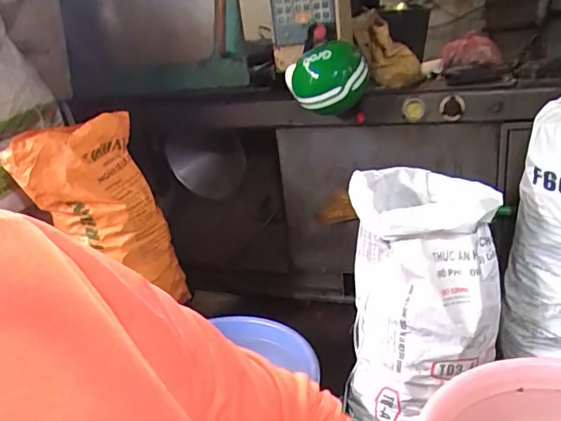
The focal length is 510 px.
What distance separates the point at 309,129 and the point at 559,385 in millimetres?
1276

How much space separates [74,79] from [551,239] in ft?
6.824

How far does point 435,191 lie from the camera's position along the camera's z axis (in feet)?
4.883

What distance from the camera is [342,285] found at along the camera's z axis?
2024 millimetres

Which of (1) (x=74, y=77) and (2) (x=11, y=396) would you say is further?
(1) (x=74, y=77)

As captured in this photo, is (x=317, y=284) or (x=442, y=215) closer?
(x=442, y=215)

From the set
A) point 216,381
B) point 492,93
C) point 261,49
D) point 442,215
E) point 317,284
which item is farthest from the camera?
point 317,284

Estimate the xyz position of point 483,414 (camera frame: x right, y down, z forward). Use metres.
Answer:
(0.336, 0.336, 0.802)

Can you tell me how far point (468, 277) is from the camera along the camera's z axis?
1.218m

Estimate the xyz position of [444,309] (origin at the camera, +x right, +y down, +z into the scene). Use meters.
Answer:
(0.404, 0.243, 1.217)

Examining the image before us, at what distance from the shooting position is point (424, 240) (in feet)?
4.006

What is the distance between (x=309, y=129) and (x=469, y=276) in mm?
877

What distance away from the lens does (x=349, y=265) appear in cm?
194.8

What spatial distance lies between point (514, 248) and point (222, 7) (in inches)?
53.58

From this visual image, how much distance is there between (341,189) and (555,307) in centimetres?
86.3

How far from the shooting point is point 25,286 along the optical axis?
0.194m

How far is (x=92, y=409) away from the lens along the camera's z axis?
195 mm

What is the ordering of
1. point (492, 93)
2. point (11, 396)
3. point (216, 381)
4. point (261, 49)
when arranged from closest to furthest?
point (11, 396)
point (216, 381)
point (492, 93)
point (261, 49)

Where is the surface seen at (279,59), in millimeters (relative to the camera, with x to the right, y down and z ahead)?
(-2, -529, 1839)

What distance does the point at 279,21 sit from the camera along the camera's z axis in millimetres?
1757

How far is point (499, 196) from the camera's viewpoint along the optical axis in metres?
1.237

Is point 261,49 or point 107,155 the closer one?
point 107,155

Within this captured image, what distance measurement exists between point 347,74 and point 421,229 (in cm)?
62.8
